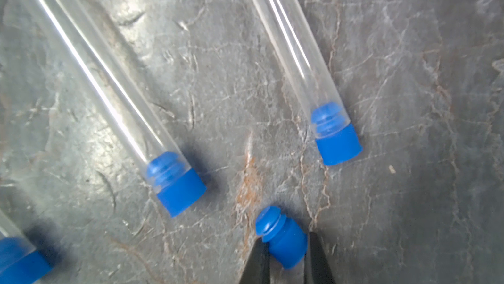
**Edge to edge, how wide is the blue stopper near (280, 232)?**
1.4 cm

**How far away does the blue stopper near (280, 232) sit from the point where this was shot?**
8.8 cm

**The blue stopper near (280, 232) length?**
2.5 cm

